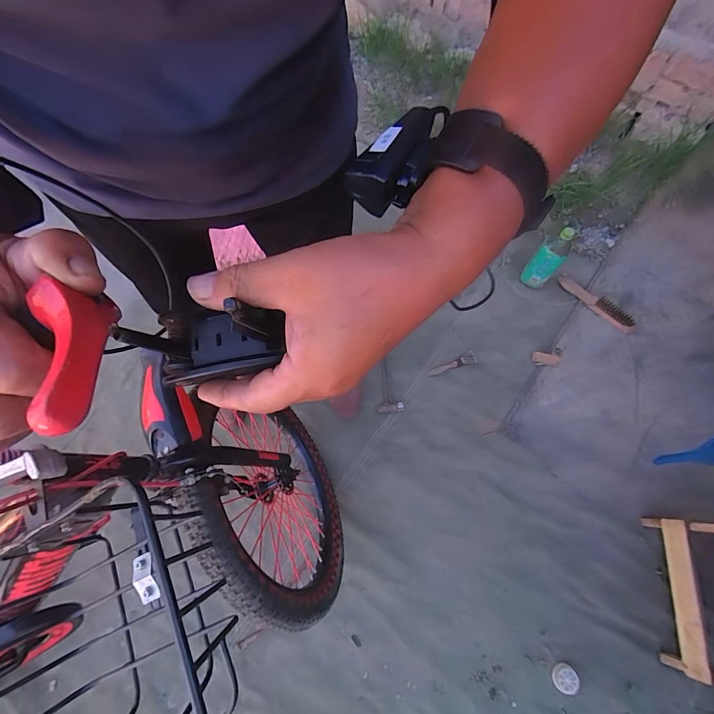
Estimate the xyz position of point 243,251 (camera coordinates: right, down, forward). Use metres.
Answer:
(-0.286, -0.266, 0.925)

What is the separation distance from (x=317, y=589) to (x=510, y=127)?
2.394ft

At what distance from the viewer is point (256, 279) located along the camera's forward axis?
7.25 inches

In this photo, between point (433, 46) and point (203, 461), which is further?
point (433, 46)

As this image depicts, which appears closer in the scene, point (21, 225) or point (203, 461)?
point (21, 225)

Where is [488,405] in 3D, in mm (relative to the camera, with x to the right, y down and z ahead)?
(366, 137, 1028)

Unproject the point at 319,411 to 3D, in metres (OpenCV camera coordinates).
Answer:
(-0.109, 0.157, 1.059)

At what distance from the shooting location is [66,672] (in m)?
0.831

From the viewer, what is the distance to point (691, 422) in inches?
36.81

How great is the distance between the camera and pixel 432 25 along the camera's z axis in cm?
153.3

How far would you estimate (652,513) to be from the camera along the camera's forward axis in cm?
86.0

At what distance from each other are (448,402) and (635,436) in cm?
47.4

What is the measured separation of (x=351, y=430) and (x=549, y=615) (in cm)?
61.4

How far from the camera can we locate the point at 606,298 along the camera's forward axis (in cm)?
110.5

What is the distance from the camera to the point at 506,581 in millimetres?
849

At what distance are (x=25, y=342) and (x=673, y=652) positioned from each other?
3.816ft

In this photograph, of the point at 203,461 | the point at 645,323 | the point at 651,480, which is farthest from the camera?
the point at 645,323

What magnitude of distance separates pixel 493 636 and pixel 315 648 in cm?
39.8

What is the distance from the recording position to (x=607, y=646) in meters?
0.789

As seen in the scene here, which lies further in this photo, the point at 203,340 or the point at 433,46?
the point at 433,46

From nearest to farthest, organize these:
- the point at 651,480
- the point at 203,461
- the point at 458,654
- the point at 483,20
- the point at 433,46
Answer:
the point at 203,461
the point at 458,654
the point at 651,480
the point at 483,20
the point at 433,46

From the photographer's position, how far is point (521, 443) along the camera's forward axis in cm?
99.1

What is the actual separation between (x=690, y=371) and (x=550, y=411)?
1.272 feet
